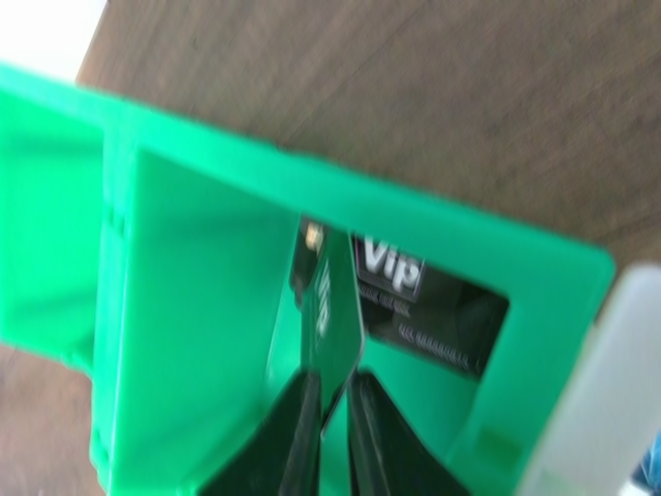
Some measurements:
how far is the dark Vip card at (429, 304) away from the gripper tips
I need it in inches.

Close to 2.5 inches.

